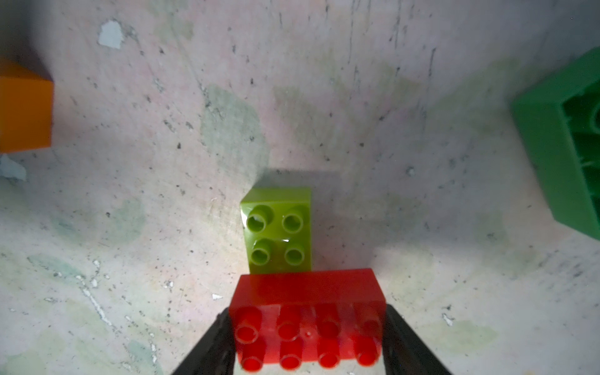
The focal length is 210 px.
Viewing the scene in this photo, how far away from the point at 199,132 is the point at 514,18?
0.14 metres

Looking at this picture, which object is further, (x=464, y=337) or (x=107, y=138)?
(x=464, y=337)

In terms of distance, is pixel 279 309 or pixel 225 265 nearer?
pixel 279 309

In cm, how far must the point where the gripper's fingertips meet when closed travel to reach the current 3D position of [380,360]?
9.7

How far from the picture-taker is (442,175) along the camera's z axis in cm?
10.5

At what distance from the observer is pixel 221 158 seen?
0.356 ft

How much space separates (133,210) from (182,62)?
0.08 meters

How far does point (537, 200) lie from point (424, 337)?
10.0cm

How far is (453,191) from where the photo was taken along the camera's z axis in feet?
0.35

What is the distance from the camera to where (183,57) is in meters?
0.10

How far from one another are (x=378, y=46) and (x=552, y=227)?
0.415ft

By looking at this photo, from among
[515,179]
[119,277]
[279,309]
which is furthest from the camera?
[119,277]

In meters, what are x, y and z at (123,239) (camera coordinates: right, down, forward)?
(-0.109, 0.026, 0.128)

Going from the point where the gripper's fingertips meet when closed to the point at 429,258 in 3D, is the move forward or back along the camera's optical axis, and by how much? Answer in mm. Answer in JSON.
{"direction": "forward", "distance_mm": 25}

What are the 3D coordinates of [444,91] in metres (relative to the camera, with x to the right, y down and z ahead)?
(0.063, -0.042, 0.093)

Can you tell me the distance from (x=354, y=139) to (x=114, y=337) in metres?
0.21

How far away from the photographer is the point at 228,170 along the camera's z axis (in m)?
0.11

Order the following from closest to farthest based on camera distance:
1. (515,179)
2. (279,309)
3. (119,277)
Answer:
(279,309)
(515,179)
(119,277)

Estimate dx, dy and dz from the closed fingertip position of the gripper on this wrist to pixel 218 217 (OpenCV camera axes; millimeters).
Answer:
(-48, -38, 24)

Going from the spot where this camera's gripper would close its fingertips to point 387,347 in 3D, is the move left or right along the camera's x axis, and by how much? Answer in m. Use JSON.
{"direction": "right", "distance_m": 0.032}

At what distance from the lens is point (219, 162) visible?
109 mm

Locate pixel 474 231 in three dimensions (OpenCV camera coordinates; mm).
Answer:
(92, 19, 114)

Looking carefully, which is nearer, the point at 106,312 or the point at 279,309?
the point at 279,309

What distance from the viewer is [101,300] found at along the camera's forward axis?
0.474 feet

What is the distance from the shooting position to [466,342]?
0.14 m

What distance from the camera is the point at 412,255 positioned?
120 mm
